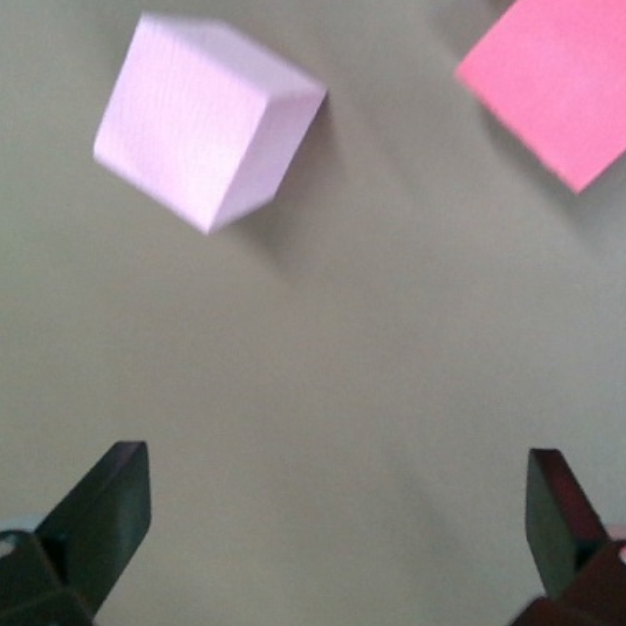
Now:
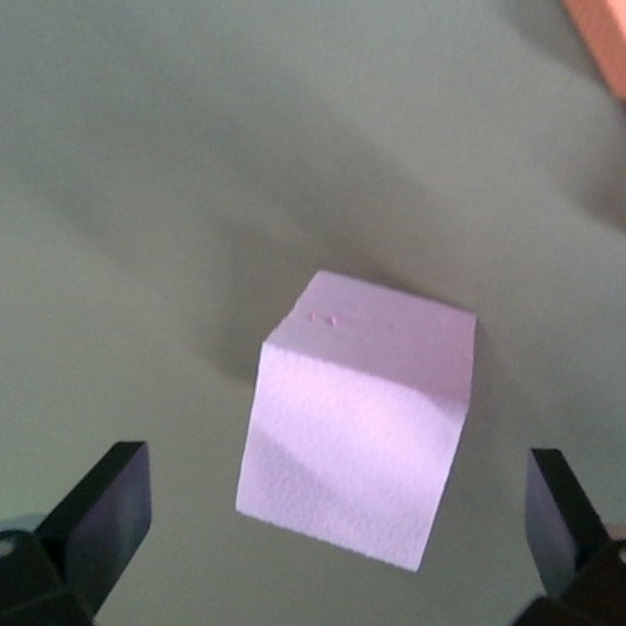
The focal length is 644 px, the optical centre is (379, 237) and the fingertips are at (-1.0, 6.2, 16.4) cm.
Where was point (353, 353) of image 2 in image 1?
[208, 45]
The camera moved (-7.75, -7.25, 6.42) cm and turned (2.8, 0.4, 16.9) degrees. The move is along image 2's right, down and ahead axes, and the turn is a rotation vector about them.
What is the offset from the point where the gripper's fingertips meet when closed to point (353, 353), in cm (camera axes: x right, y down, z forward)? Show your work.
In image 1: (208, 45)
Lens distortion: small
Corrected for the turn = (208, 45) rotated by (-2.8, -0.4, -16.9) degrees = (162, 136)
Parallax in y = 136 - 353 = -217 px
Pixels from centre = 136 - 237 = -101 px
Depth = (focal length * move down - pixels from centre * move ahead) / parallax = (644 * (-7.25) - (-101) * 6.42) / (-217) = (-4669 - (-648.42)) / (-217) = -4020.58 / (-217) = 18.5 cm
Right of the camera = (x - centre x) * depth / focal length = (353 - 379) * 18.5 / 644 = -0.7 cm
Down from the camera = (y - centre y) * depth / focal length = (353 - 237) * 18.5 / 644 = 3.3 cm
Offset = (right, down, depth) - fingertips = (-0.7, 3.3, 18.5) - (-1.0, 6.2, 16.4) = (0.3, -2.9, 2.1) cm
Is that point where the fingertips would close? no
